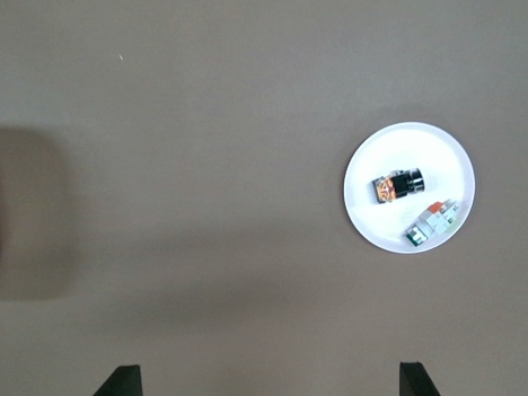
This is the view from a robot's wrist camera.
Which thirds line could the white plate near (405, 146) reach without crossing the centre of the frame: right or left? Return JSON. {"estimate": "right"}
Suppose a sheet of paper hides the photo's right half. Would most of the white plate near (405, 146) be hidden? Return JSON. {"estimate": "yes"}
